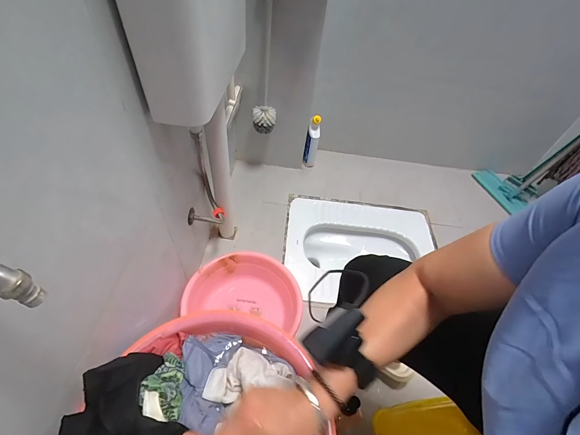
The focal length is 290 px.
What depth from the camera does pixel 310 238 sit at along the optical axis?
110.5 centimetres

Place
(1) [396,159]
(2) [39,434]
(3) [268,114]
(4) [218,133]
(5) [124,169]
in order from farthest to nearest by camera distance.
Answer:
1. (1) [396,159]
2. (3) [268,114]
3. (4) [218,133]
4. (5) [124,169]
5. (2) [39,434]

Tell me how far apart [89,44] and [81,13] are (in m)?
0.03

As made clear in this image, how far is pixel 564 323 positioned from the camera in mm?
202

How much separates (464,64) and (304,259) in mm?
736

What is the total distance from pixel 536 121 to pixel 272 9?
1083 millimetres

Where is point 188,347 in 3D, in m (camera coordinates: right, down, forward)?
(-0.165, 0.210, 0.475)

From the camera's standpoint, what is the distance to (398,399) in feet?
2.35

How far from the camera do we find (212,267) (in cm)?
82.3

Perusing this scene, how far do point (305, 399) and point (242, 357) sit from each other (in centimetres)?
19.9

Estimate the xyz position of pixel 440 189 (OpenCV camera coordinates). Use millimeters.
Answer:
(661, -121, 1292)

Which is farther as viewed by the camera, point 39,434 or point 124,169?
point 124,169

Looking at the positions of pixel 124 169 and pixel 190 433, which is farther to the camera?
pixel 124 169

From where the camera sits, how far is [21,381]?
0.986 ft

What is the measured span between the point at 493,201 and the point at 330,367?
4.113 feet

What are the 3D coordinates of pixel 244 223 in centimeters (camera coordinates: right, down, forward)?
(-15.5, 1.9, 100.5)

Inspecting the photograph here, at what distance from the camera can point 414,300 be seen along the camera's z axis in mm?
335

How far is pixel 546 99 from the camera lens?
3.491 feet

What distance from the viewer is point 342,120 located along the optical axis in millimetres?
1084

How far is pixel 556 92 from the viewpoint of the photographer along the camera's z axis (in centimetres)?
103.8

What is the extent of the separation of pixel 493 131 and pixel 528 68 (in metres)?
0.29

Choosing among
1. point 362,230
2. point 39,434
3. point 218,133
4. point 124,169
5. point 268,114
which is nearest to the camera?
point 39,434

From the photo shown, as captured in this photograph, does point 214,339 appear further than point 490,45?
No
